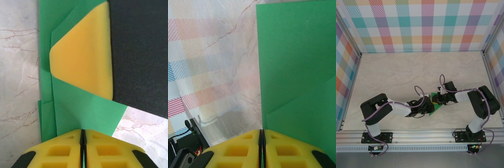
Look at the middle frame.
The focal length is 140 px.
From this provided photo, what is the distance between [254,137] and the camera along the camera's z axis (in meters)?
0.076

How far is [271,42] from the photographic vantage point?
0.215 ft

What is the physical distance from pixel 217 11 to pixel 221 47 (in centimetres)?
2.8

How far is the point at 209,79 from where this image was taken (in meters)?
0.179

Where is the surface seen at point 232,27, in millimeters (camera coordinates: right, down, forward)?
(-13, -38, 94)

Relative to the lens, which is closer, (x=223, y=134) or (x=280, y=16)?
(x=280, y=16)

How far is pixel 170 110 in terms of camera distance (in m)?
0.692

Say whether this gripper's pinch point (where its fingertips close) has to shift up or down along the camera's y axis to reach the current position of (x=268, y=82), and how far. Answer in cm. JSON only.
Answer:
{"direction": "up", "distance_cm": 3.6}

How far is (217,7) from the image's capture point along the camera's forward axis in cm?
10.4

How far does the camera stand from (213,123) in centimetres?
23.9

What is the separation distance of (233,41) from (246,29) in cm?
2.0

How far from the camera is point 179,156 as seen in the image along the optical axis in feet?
0.462

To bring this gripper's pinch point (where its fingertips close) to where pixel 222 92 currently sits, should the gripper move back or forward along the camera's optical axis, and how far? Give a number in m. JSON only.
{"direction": "forward", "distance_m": 0.059}

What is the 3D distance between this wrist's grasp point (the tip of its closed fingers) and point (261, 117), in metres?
0.013

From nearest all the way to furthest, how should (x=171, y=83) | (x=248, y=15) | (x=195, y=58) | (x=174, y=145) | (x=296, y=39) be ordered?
(x=296, y=39) < (x=248, y=15) < (x=195, y=58) < (x=174, y=145) < (x=171, y=83)

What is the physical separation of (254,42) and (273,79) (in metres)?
0.025

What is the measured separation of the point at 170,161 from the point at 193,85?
0.794ft

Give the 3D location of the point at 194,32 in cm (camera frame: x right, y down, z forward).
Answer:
(-7.1, -6.3, 17.3)

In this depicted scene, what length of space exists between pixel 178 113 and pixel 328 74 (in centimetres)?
79.4

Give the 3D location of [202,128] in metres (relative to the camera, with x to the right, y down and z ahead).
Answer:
(-0.131, 0.120, 0.375)

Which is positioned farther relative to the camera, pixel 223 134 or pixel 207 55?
pixel 223 134

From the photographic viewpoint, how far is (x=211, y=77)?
0.558ft

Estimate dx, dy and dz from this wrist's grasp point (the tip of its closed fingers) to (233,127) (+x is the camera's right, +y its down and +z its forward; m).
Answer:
(-0.028, 0.015, 0.067)

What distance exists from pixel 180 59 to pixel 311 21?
333 millimetres

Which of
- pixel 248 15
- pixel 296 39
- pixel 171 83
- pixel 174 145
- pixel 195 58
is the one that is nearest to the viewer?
pixel 296 39

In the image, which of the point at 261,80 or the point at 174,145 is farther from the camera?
the point at 174,145

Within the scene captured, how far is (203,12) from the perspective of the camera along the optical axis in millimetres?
130
